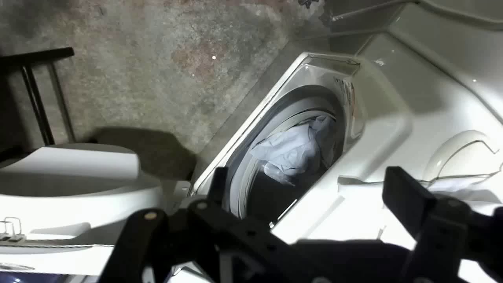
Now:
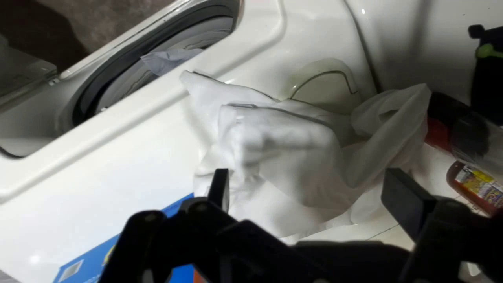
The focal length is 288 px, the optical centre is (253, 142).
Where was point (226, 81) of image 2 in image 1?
[373, 179]
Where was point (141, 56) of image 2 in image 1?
[249, 150]
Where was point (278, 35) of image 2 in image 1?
[405, 129]
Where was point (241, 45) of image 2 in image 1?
[375, 145]
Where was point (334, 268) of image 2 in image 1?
on the gripper
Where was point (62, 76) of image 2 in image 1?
[195, 188]
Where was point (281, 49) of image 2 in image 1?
[414, 139]
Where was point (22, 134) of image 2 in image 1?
hidden
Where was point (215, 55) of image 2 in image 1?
[354, 159]
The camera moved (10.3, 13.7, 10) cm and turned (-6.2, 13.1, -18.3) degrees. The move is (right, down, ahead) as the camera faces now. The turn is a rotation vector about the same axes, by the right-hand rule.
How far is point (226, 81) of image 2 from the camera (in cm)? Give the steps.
In image 1: (373, 179)
Lens distortion: small
Without the rotation = (373, 179) rotated by (6.2, -13.1, 18.3) degrees = (290, 170)
Parallax in y = 170 - 81 = 89 px
Pixels from centre = 170 - 142 = 28 px
Depth = (focal length * move down - pixels from centre * move ahead) / parallax = (288 * 13.7 - 28 * 10) / 89 = (3945.6 - 280) / 89 = 3665.6 / 89 = 41.2 cm
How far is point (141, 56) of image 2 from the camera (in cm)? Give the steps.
In image 1: (249, 150)
Lens distortion: small
Without the rotation = (249, 150) rotated by (6.2, -13.1, 18.3) degrees = (185, 107)
Parallax in y = 107 - 56 = 51 px
Pixels from centre = 107 - 142 = -35 px
Depth = (focal length * move down - pixels from centre * move ahead) / parallax = (288 * 13.7 - (-35) * 10) / 51 = (3945.6 - (-350)) / 51 = 4295.6 / 51 = 84.2 cm
